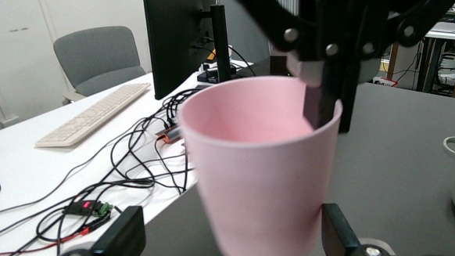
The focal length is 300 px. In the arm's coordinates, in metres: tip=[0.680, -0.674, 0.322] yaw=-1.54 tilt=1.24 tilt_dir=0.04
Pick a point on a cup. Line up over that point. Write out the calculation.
Cup: at (262, 185)
Going straight down, the gripper lands at: (233, 223)
Offset right in the image ≈ 0.016 m
Offset up in the image ≈ -0.024 m, ignoring height (the point only appears above the landing spot because of the viewpoint)
Image right, in the arm's axes = (cos(yaw), sin(yaw)) = (cos(-1.54), sin(-1.54)) = (0.031, -1.000)
Image up, in the arm's axes = (-sin(yaw), cos(yaw)) = (1.000, 0.031)
Move = offset right · image right + offset up · image up = 0.016 · (0.031, -1.000) + (-0.024) · (1.000, 0.031) = (-0.024, -0.017) m
New position = tip + move = (0.680, -0.674) + (-0.024, -0.017) = (0.656, -0.691) m
Distance to move = √((-0.024)² + (-0.017)²) = 0.029 m
Lined up before the move (within 0.02 m)? 0.029 ≥ 0.02, so no
